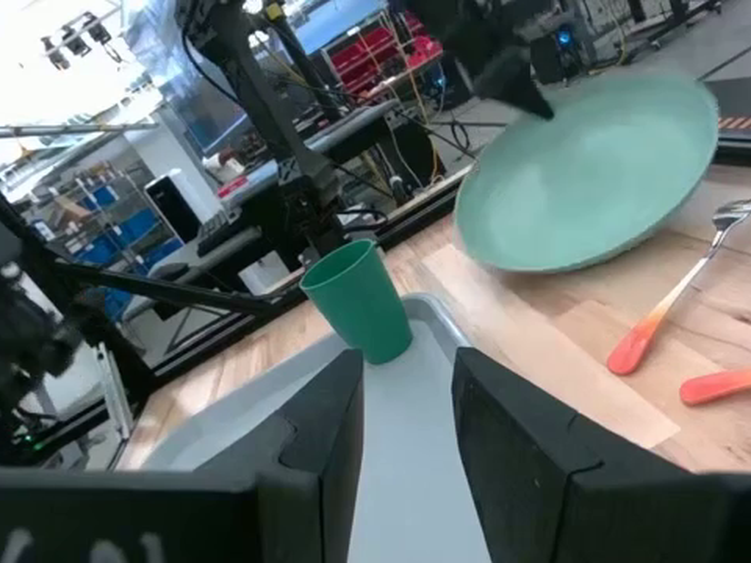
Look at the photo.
Q: What's the actual width across the cup?
1: 0.8 centimetres 2: 1.7 centimetres 3: 3.4 centimetres 4: 7.0 centimetres
A: 4
Q: Actual length of the cup, please.
1: 8.0 centimetres 2: 18.3 centimetres 3: 12.1 centimetres
A: 3
Q: Who is nearer to the camera, the plate or the orange-handled spoon at (722, 383)?
1: the orange-handled spoon 2: the plate
A: 1
